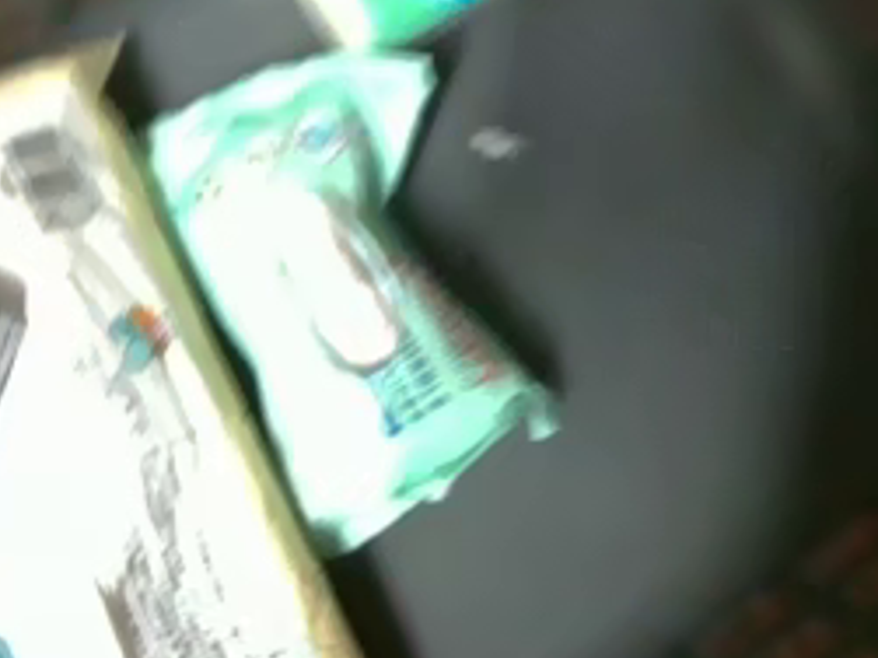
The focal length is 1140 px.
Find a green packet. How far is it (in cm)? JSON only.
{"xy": [393, 390], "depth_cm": 27.8}
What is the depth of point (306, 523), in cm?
28.8
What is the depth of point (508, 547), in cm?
31.3
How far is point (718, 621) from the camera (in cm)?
30.4
